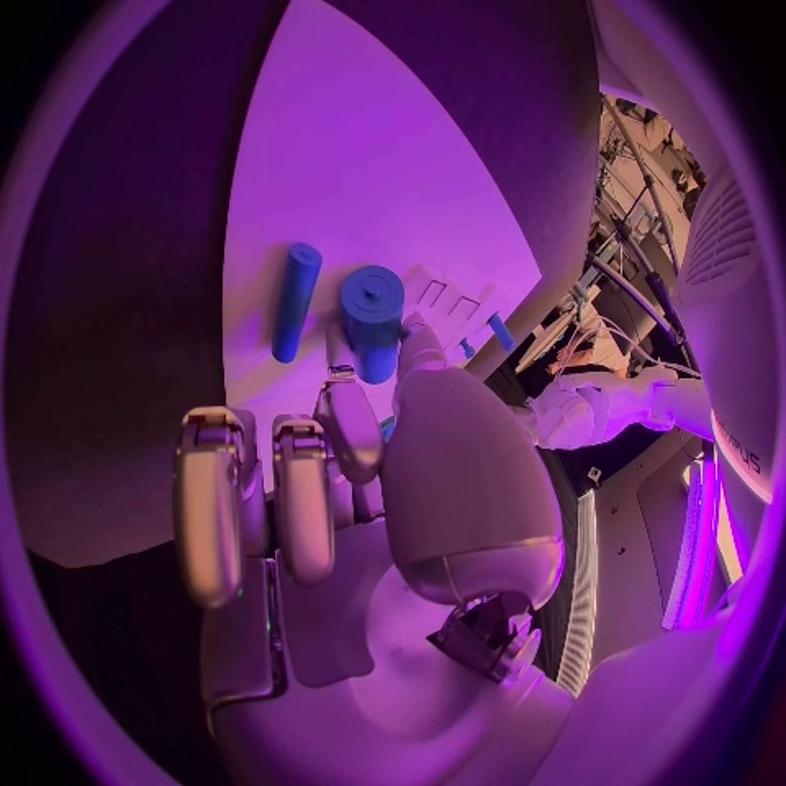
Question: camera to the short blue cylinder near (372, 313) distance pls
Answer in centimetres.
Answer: About 10.4 cm.

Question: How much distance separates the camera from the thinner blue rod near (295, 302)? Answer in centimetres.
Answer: About 8.7 cm.

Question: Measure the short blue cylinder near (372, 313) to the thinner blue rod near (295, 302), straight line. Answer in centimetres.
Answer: About 3.6 cm.

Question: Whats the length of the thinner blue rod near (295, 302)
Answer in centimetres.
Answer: About 5.0 cm.

